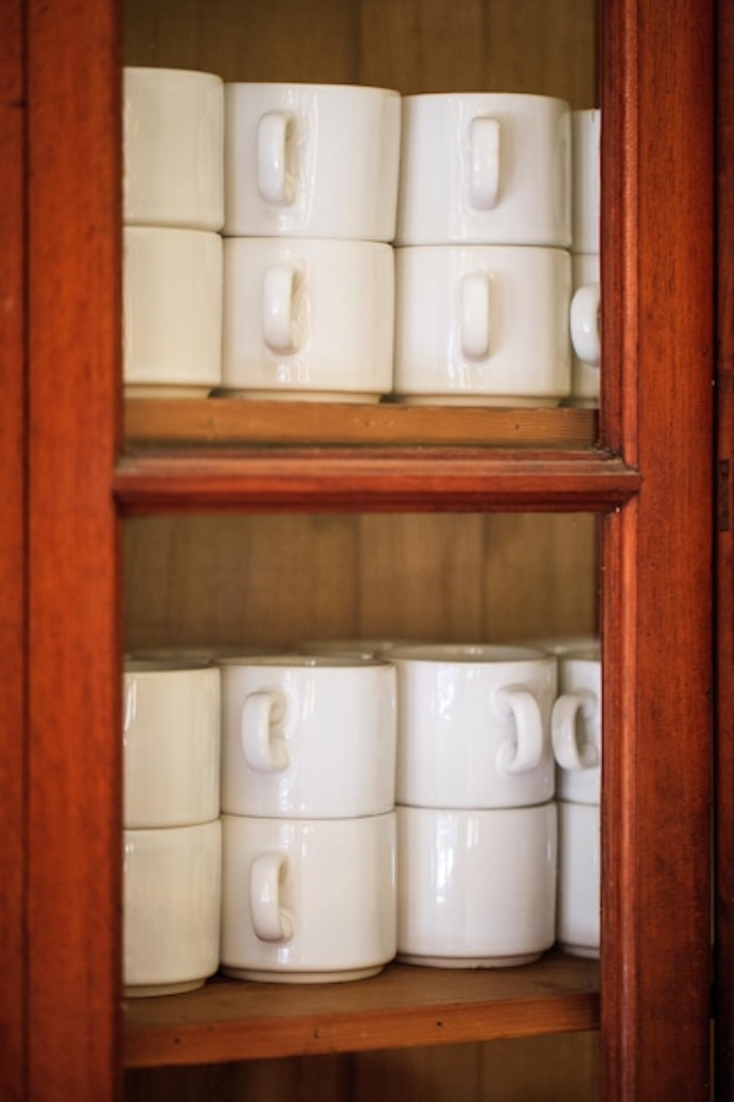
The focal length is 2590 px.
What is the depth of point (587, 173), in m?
1.154
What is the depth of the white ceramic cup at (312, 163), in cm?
114.4
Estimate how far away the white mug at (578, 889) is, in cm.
116.1
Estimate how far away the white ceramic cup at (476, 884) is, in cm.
117.7
